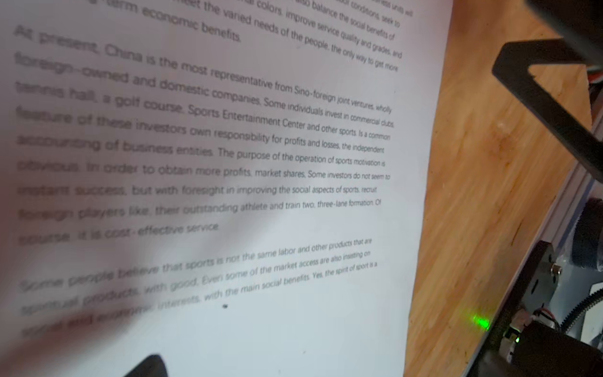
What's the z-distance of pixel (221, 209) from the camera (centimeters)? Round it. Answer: ~12 cm
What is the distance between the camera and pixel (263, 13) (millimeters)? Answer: ~114 mm
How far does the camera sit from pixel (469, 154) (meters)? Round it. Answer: ~0.21 m
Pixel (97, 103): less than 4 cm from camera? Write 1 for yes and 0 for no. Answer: 0
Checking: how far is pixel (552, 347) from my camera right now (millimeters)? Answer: ~255 mm
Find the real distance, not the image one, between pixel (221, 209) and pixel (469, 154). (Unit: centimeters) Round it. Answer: ~17 cm
